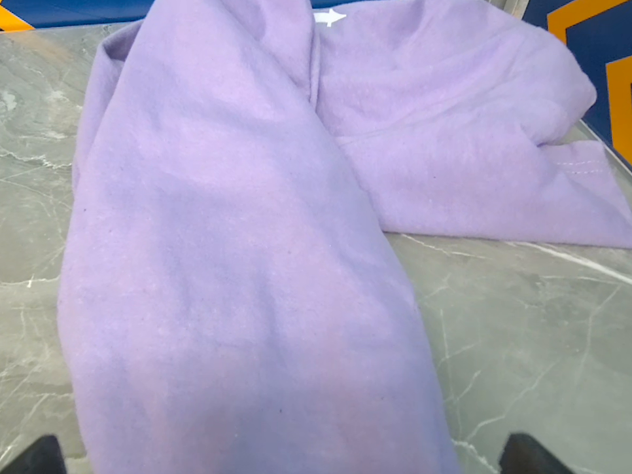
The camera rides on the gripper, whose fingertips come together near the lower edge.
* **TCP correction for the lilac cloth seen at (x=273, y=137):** 2 mm to the left / 18 mm up
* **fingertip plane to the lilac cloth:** 144 mm
